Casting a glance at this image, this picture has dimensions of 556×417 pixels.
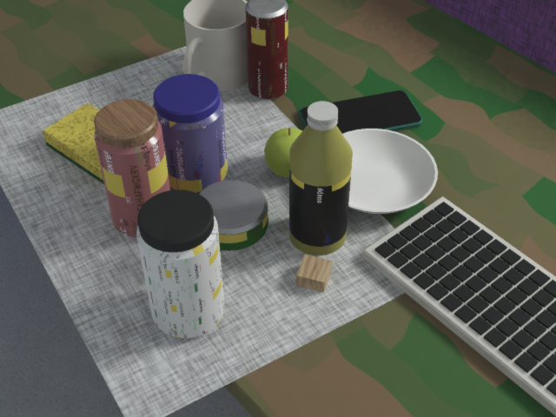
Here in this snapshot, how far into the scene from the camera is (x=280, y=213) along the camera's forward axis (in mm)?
961

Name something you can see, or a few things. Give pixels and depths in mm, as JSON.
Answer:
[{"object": "can", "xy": [237, 213], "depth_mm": 913}, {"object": "block", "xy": [314, 273], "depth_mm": 875}]

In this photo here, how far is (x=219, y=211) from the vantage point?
3.001ft

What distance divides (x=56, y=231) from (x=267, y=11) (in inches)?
14.43

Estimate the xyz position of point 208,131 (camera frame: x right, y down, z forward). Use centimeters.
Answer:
(-7.7, -8.6, 92.1)

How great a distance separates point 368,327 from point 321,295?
0.207 ft

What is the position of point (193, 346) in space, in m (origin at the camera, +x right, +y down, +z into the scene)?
(-0.085, 0.139, 0.832)

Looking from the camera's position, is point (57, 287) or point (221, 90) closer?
point (57, 287)

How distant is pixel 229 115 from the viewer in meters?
1.087

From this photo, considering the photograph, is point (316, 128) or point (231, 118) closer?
point (316, 128)

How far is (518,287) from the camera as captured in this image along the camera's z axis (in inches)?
33.95

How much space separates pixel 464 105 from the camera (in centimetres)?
109.8

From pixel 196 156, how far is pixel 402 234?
247 millimetres

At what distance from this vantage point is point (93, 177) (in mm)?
1005

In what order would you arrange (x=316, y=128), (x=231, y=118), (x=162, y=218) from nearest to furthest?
(x=162, y=218) → (x=316, y=128) → (x=231, y=118)

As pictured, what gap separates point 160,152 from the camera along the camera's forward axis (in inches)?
34.13

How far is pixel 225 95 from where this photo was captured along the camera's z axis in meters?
1.117

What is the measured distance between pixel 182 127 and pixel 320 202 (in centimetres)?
17.8
